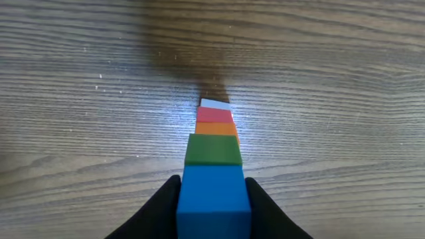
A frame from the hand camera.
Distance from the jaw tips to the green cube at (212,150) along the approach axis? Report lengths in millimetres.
13mm.
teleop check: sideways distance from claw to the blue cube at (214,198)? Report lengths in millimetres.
Right 1mm.
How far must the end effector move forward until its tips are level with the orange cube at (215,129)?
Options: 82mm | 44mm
44mm
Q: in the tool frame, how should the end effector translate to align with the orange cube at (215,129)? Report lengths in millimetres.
Right 2mm; up 6mm.
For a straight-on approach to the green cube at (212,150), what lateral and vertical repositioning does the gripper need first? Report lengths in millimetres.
Right 0mm; up 12mm.
